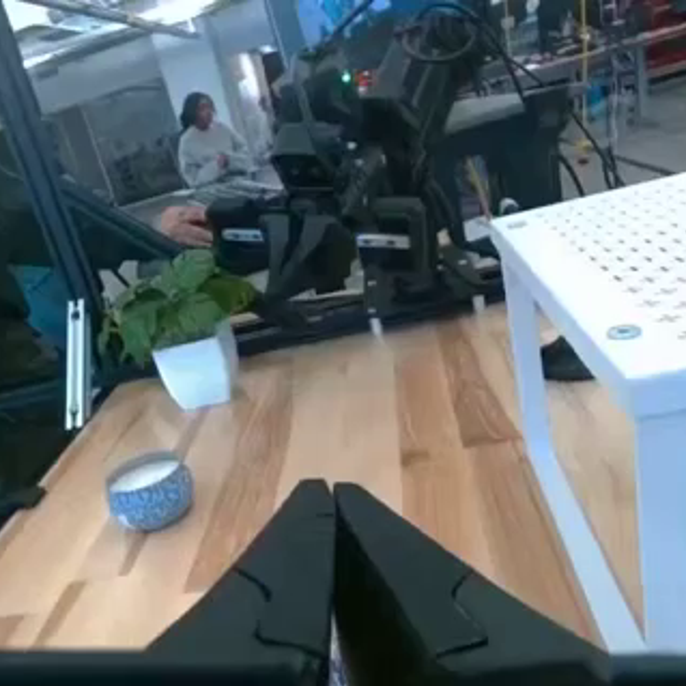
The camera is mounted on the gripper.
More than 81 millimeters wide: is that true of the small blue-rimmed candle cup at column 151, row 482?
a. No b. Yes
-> a
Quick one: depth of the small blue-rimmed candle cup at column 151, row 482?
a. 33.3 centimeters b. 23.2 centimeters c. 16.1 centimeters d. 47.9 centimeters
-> d
